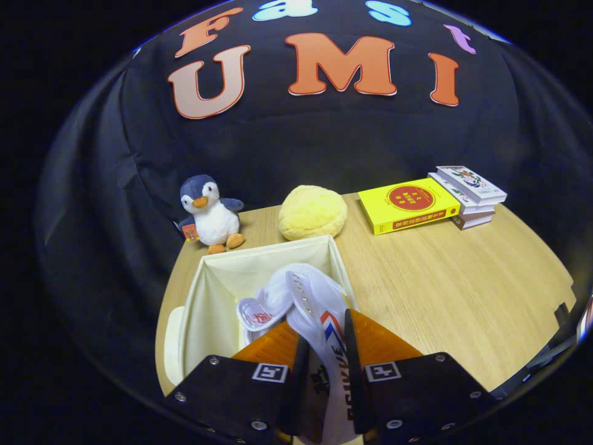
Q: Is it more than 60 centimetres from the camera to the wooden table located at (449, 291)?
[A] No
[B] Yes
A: A
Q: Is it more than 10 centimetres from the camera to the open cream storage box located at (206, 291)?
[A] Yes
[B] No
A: A
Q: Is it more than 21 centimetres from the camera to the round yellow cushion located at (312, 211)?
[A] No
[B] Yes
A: B
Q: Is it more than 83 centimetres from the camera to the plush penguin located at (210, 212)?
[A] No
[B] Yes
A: A
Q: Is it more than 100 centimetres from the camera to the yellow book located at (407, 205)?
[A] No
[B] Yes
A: A
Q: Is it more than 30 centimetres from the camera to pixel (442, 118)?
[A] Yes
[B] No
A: A
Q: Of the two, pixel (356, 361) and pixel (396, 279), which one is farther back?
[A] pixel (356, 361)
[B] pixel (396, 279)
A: B
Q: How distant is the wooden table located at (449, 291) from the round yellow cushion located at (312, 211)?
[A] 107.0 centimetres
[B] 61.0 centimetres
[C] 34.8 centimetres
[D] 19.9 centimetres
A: C
